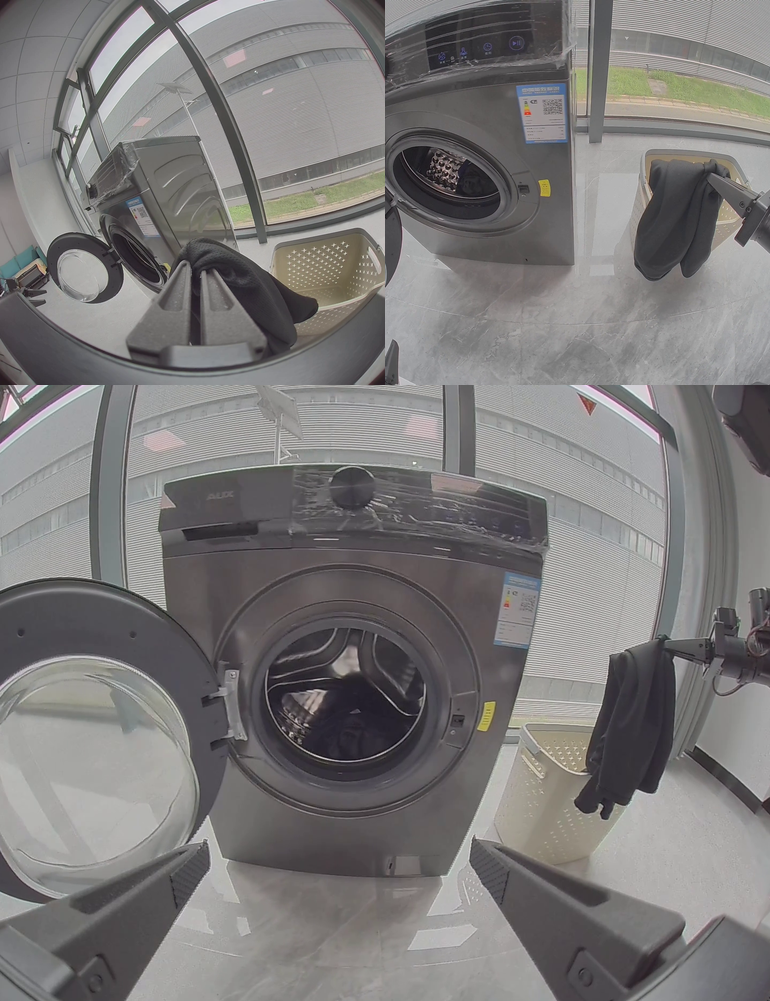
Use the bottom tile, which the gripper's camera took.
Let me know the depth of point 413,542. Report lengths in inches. 13.7 in
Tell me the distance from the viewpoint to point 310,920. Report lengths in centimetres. 48.2 cm
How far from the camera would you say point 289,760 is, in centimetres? 47.4 cm
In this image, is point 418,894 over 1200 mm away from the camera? no
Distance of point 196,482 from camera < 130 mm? no
